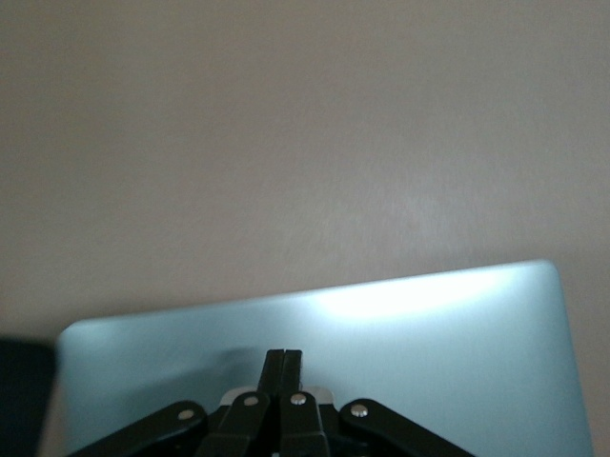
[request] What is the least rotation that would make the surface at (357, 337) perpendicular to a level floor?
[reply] 89°.
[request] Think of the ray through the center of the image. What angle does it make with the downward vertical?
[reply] 8°.
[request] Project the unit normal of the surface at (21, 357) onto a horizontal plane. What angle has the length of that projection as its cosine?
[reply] 90°.
